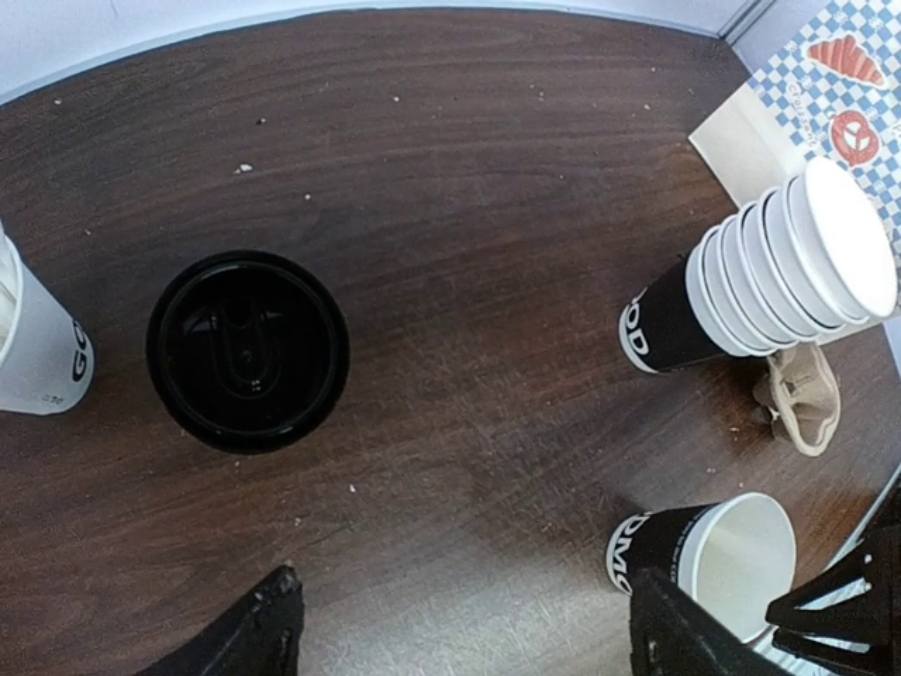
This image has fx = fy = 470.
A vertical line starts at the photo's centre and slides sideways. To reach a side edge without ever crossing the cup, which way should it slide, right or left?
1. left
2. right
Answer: 1
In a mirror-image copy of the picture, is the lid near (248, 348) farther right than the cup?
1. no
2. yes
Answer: 2
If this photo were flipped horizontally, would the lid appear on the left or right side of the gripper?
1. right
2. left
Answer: 1
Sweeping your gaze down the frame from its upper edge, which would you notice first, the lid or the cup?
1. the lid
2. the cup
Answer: 1
